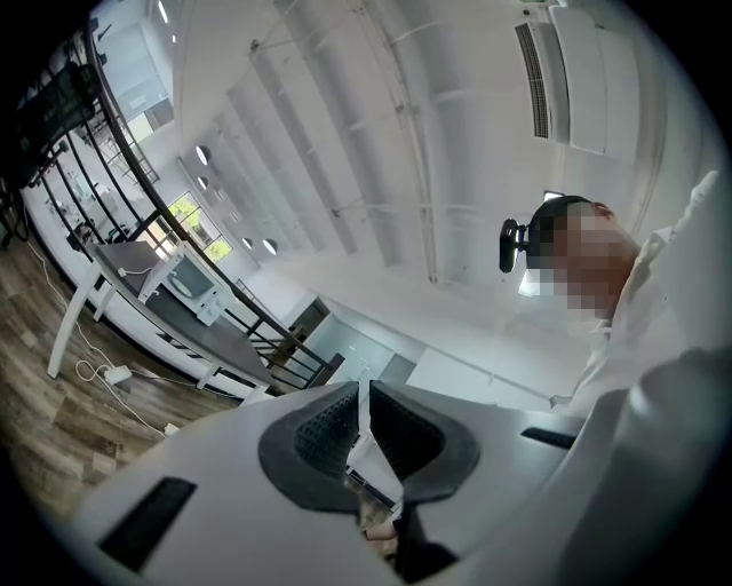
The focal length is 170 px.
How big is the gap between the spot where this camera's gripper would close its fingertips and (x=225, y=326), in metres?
1.611

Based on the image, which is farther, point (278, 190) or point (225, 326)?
point (278, 190)

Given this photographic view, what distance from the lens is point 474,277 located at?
2795 mm

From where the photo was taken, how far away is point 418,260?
3.605m

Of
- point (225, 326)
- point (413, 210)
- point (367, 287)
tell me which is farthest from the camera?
point (367, 287)

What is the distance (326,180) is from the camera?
11.906 ft

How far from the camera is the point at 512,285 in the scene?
90.65 inches

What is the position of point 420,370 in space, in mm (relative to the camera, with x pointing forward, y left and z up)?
(2501, -850, -1111)

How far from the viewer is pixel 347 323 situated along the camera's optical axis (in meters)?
5.964

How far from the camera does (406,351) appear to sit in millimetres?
4406

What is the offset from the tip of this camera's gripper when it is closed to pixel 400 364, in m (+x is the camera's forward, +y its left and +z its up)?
(4.472, -0.980, -1.782)

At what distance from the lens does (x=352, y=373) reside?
4.884 metres

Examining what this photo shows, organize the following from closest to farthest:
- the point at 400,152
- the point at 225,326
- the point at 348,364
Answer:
the point at 225,326 < the point at 400,152 < the point at 348,364

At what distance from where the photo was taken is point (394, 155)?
2.269 meters

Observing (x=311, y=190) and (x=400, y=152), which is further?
(x=311, y=190)

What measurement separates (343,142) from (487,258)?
9.971 feet

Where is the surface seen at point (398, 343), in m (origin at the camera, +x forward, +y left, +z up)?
(4.374, -0.866, -1.185)

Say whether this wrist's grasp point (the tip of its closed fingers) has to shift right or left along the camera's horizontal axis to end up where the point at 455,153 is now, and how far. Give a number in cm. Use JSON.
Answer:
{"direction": "right", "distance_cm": 114.8}

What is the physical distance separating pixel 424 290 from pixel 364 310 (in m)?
1.324

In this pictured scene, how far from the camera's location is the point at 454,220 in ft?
7.574

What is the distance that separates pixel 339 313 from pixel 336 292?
1497 mm

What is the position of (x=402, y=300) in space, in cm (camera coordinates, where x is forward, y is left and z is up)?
(347.1, -74.8, -4.4)

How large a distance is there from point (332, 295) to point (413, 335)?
2304 mm

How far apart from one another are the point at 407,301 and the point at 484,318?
4.739ft

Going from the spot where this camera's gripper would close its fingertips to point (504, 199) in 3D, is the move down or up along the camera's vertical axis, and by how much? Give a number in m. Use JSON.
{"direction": "up", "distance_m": 1.325}

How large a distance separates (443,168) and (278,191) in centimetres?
484.7

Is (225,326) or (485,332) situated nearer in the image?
(225,326)
